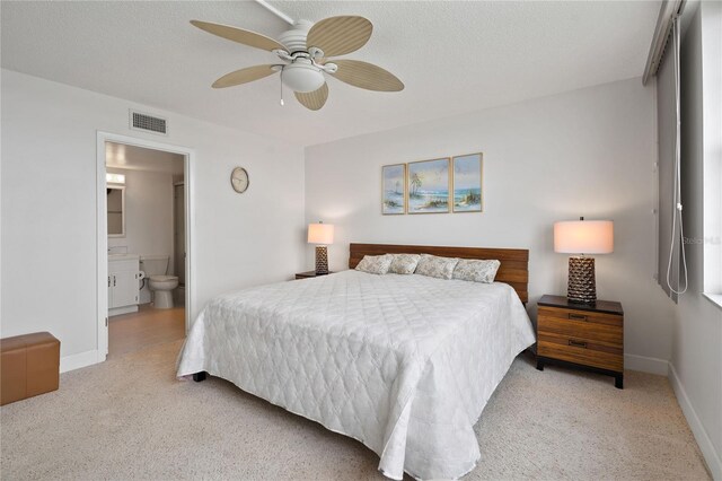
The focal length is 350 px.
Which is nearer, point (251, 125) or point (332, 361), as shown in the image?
point (332, 361)

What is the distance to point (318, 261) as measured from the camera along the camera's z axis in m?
4.74

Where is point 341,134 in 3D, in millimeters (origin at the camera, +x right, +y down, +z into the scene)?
(-259, -1384, 4594)

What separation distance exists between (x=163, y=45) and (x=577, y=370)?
156 inches

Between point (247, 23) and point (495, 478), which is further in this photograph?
point (247, 23)

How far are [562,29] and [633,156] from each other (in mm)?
1411

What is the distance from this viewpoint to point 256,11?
6.53 ft

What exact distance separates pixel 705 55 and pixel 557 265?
1.85m

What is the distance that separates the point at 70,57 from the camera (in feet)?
8.21

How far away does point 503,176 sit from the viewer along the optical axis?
3535 millimetres

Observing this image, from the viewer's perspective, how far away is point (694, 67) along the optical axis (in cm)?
199

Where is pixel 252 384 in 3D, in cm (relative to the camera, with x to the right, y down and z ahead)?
(-71, 94, 230)

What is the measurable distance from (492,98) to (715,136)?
5.81 feet

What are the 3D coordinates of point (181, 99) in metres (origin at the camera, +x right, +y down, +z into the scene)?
(-1.71, -1.34, 3.33)

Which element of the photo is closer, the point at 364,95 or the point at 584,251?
the point at 584,251

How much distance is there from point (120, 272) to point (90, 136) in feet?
8.23

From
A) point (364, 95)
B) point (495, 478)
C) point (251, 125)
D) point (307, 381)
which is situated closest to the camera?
point (495, 478)

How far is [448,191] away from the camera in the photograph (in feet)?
12.7

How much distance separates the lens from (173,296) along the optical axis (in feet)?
18.6

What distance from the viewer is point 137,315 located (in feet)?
16.1

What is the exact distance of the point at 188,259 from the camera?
12.7 ft

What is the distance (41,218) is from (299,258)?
9.55ft

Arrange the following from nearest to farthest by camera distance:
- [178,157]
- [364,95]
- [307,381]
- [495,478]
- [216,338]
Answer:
1. [495,478]
2. [307,381]
3. [216,338]
4. [364,95]
5. [178,157]
